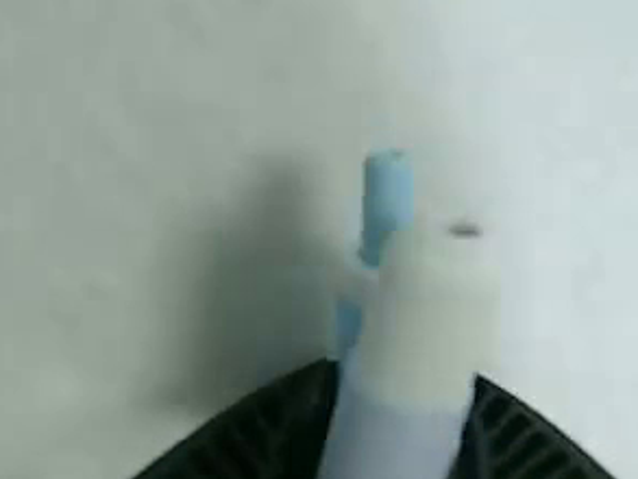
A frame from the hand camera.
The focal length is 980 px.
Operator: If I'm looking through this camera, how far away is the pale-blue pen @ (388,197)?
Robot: about 12.7 cm
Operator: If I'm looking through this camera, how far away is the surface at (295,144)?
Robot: about 14.2 cm
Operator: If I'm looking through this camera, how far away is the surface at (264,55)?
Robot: about 13.8 cm
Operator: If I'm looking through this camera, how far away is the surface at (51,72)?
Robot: about 13.8 cm
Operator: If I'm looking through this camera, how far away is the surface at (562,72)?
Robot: about 14.1 cm
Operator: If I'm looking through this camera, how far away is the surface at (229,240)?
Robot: about 14.5 cm
